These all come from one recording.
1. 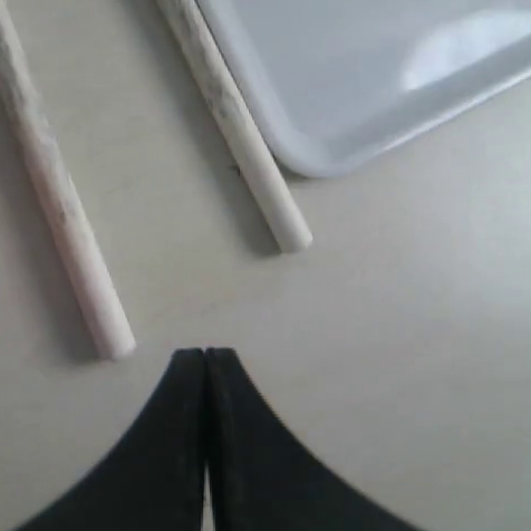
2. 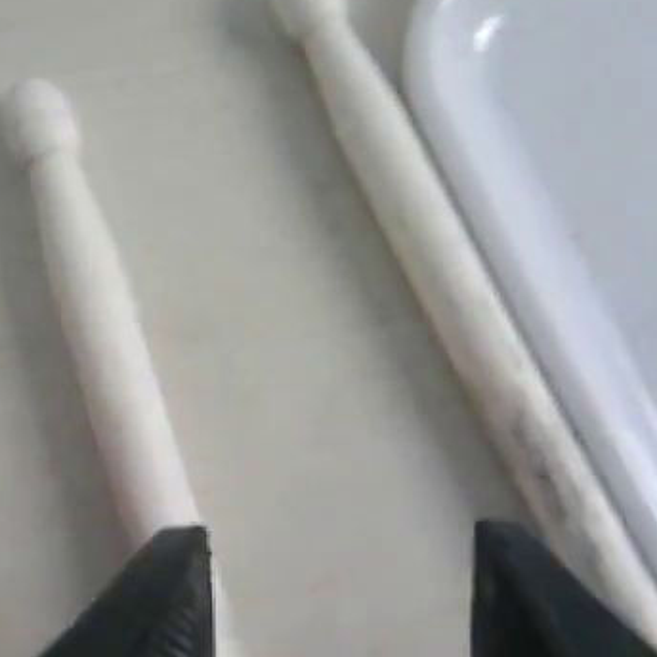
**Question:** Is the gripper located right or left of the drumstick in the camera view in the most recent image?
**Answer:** left

